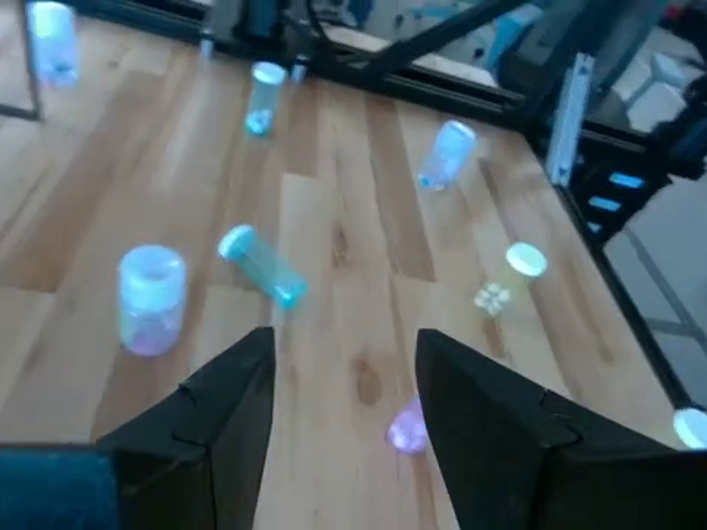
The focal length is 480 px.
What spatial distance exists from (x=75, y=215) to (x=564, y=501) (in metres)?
0.342

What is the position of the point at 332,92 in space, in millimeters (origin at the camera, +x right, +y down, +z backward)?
(-26, -203, -561)

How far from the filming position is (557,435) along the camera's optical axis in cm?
6.4

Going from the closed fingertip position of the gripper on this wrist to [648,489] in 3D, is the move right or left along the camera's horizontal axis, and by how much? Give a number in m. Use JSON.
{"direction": "right", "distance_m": 0.028}

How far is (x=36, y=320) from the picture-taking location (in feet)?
0.840

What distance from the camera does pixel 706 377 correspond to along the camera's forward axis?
6.030ft

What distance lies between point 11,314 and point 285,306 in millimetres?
164

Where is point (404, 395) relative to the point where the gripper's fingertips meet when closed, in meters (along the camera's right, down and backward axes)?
(0.032, 0.064, -0.200)

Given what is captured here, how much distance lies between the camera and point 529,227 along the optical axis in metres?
0.498

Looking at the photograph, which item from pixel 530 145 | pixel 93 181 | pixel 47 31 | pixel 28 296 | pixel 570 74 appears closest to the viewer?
pixel 28 296

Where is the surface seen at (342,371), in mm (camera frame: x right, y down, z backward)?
(-8, 68, -306)

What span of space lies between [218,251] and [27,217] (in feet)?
0.423

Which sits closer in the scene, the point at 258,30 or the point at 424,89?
the point at 258,30

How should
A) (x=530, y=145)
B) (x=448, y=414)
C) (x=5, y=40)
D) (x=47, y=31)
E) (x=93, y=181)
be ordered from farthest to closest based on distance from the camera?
(x=530, y=145), (x=5, y=40), (x=47, y=31), (x=93, y=181), (x=448, y=414)

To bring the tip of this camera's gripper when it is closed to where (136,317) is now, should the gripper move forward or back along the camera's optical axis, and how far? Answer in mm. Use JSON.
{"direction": "forward", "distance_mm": 129}

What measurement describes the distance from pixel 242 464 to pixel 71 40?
1.483ft

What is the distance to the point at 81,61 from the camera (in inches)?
17.34

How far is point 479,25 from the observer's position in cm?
54.5

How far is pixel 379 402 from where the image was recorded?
29.9cm

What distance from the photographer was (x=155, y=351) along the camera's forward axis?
0.873 feet

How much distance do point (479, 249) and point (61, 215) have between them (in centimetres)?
34.2

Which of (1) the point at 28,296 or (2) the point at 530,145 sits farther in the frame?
(2) the point at 530,145

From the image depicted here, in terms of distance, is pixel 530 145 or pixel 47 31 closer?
pixel 47 31

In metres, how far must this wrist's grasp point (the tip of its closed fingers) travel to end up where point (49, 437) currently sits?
0.197

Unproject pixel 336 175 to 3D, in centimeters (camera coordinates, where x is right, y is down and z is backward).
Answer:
(-1.7, -8.3, -44.8)

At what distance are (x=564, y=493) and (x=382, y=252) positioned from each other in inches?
13.34

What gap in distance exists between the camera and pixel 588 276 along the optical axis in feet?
1.548
